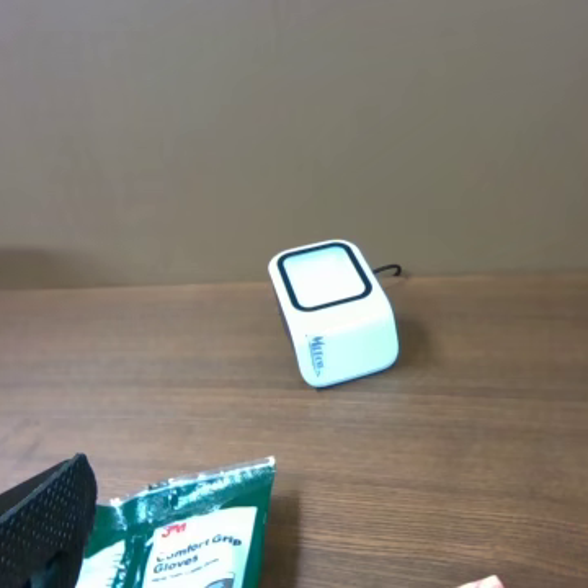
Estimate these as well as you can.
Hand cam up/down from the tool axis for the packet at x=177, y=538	Down.
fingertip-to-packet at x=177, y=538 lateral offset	Left: 98 millimetres.
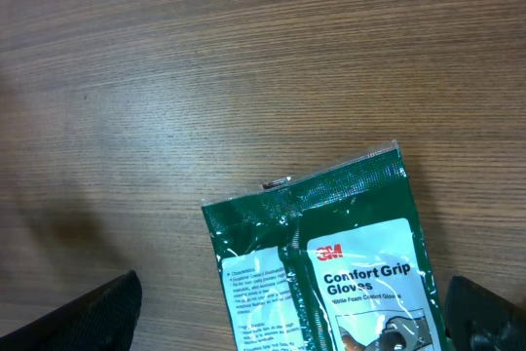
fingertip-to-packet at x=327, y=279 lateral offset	Right: 20 millimetres.
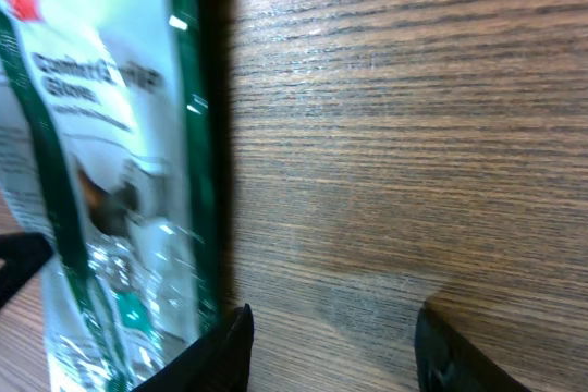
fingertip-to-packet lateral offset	Left: 77 millimetres.
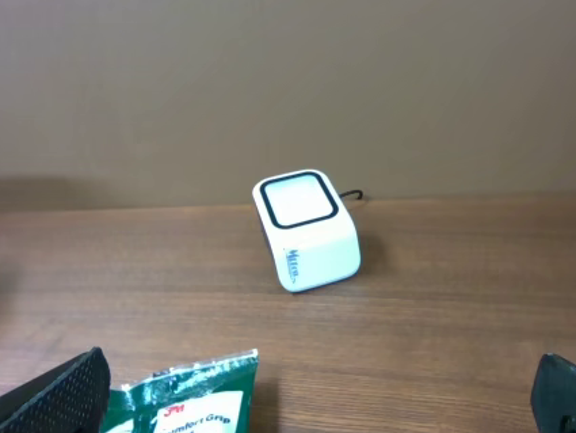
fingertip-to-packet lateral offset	Left: 97 millimetres.
